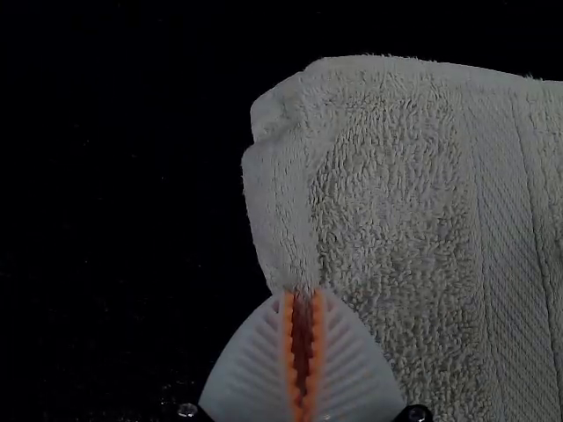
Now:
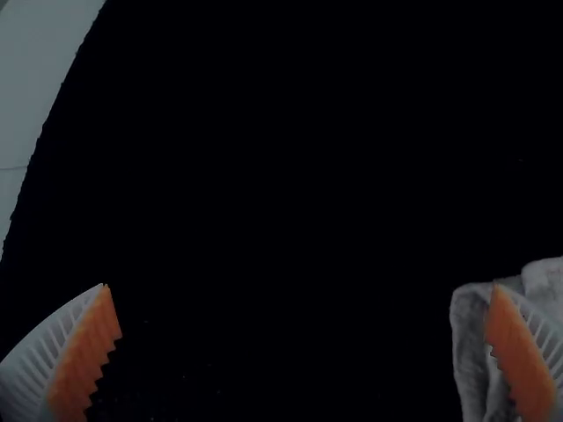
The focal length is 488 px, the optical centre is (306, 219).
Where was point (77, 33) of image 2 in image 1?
out of view
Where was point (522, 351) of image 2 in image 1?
on the gripper
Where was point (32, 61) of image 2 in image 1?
out of view
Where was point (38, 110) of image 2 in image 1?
out of view
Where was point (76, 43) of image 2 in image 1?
out of view
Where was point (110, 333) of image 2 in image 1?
on the gripper
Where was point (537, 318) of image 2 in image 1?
on the gripper
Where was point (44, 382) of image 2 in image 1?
on the gripper
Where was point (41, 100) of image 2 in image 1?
out of view
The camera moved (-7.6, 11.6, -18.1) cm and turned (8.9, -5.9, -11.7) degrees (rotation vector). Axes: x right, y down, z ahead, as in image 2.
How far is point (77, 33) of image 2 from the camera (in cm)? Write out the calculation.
In image 1: out of view, so can't triangulate
Estimated depth: about 37.2 cm
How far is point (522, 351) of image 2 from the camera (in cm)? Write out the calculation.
In image 1: it moves with the camera, so can't triangulate
Estimated depth: about 9.7 cm
